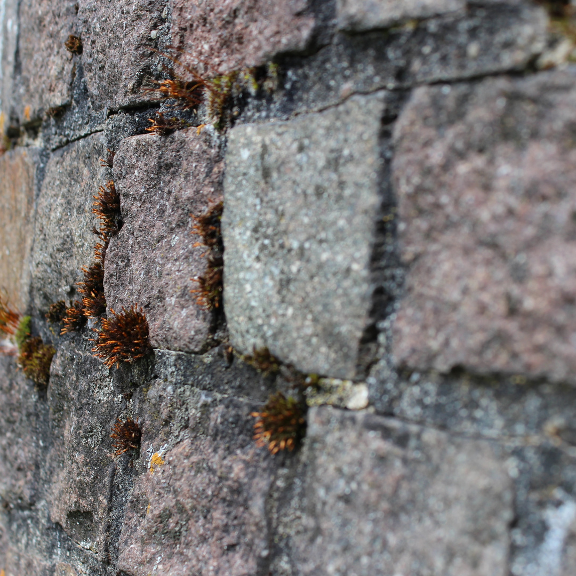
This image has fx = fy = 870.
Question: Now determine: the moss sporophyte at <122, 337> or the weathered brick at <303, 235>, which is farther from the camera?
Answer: moss sporophyte

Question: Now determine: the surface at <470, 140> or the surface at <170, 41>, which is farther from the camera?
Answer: surface at <170, 41>

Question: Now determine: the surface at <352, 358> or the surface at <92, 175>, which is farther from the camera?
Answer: surface at <92, 175>

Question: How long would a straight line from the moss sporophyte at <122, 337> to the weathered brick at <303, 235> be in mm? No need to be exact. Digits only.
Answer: 176

